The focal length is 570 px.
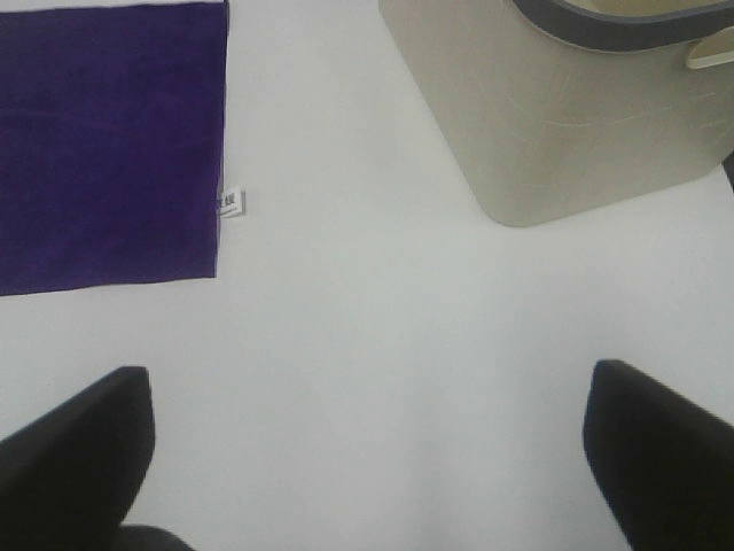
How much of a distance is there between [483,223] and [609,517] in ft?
0.71

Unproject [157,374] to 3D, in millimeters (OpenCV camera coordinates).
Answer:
(-143, 81, 395)

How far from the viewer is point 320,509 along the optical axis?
13.97 inches

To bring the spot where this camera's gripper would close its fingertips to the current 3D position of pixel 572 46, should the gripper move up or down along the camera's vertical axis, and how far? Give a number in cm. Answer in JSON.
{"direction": "up", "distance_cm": 13.2}

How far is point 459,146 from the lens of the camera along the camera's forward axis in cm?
46.0

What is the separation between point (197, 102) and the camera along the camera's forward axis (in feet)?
1.67

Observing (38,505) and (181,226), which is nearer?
(38,505)

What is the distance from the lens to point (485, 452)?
37.0 centimetres

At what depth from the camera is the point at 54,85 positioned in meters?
0.52

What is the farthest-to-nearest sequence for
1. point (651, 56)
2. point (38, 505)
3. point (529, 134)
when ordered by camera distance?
point (529, 134) > point (651, 56) > point (38, 505)

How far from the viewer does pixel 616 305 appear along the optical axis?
0.42 meters

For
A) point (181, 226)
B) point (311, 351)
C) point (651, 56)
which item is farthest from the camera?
point (181, 226)

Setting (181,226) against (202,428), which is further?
(181,226)

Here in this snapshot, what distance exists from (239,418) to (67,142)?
0.28 metres

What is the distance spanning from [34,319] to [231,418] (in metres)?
0.16

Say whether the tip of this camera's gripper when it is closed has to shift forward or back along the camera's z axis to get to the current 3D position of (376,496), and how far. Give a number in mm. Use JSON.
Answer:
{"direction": "forward", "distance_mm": 238}

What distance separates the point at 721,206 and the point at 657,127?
0.14 metres

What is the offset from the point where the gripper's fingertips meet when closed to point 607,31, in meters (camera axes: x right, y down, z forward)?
(0.109, -0.133, 0.144)

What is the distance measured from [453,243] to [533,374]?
113 mm

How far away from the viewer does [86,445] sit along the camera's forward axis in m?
0.09

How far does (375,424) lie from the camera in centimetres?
37.8

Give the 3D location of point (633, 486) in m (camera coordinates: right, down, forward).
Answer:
(0.047, 0.041, 0.103)

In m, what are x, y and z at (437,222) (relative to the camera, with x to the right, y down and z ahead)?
(0.055, -0.027, 0.452)

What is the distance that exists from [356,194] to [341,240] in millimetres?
45

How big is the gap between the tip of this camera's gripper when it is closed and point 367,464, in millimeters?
266

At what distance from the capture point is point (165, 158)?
48.0cm

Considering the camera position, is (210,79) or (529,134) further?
(210,79)
